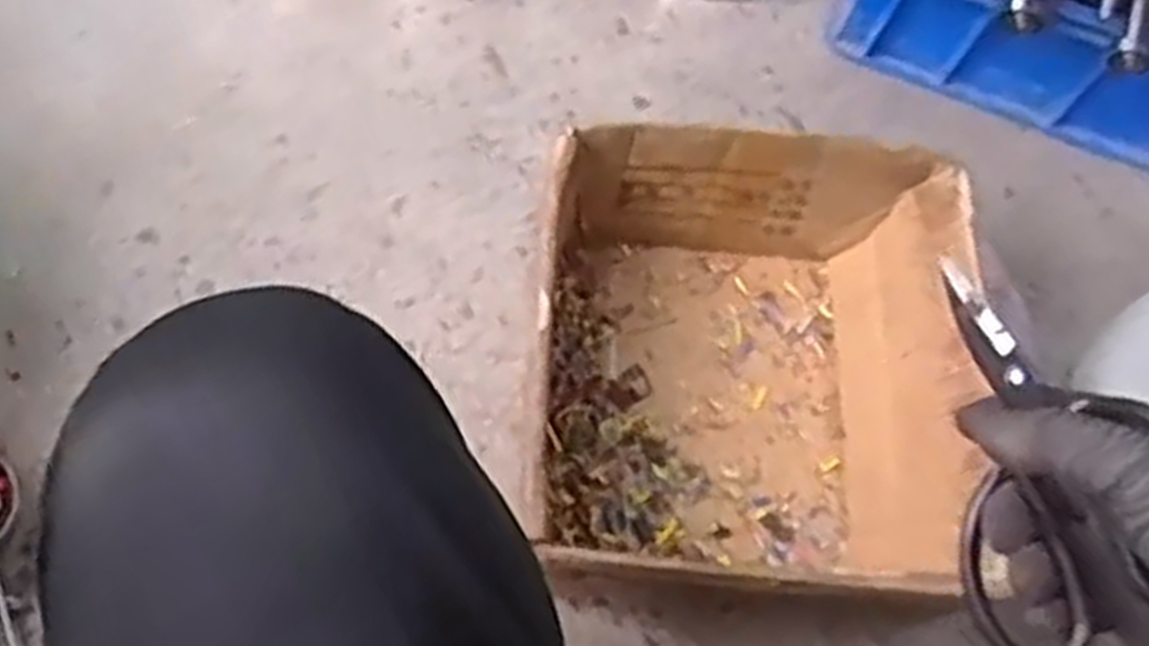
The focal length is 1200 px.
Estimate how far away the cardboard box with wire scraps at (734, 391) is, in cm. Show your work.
Opposite edges: (530, 385), (986, 385)
True size ≈ 31.8 cm
Size in the image = 986 - 530 = 456 px
Depth = focal length * true size / size in the image = 1200 * 31.8 / 456 = 83.7 cm
